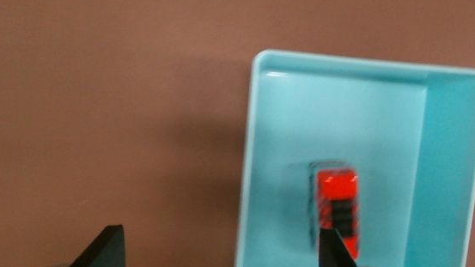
(1) How far is the bus near (x=338, y=210) from my fingertips? Measure in mm.
Solution: 249 millimeters
